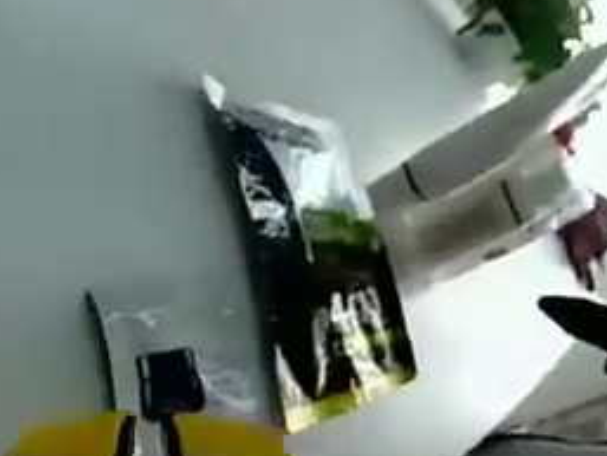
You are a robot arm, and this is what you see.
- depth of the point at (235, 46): 27.1 cm
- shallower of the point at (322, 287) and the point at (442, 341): the point at (322, 287)
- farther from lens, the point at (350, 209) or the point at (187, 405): the point at (350, 209)
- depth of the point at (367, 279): 26.5 cm
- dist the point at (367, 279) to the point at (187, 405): 13.6 cm
